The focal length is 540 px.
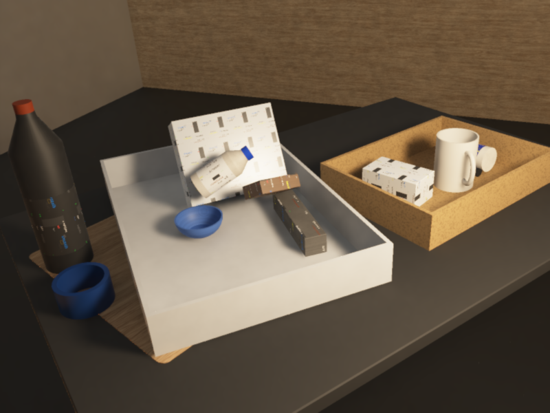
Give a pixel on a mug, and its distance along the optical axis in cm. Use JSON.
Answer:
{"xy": [455, 160], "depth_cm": 112.0}

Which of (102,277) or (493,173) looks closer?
(102,277)

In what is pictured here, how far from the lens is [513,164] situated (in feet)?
4.029

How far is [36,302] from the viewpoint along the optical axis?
92.2cm

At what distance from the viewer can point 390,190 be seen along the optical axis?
1121 mm

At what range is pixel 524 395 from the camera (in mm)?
1598

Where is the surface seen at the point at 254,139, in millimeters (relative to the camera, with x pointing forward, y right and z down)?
(1156, -45, -144)

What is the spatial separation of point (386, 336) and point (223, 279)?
29.7 cm

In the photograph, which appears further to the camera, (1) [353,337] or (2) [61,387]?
(2) [61,387]

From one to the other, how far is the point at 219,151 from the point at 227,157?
0.078m

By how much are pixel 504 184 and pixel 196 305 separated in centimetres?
65.6

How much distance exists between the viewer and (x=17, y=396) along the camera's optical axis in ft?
5.641

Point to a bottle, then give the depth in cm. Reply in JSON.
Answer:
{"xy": [48, 191], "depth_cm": 90.8}

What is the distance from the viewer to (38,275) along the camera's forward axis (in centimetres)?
99.1

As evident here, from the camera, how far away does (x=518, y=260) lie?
0.937m

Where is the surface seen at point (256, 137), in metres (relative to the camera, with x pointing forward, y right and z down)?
(1.158, -0.041, -0.148)

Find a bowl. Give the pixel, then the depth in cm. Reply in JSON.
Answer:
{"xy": [199, 221], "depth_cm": 109.9}

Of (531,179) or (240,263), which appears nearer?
(240,263)

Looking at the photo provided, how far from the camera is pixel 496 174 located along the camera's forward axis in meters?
1.215

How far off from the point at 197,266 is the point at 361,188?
35.8 cm
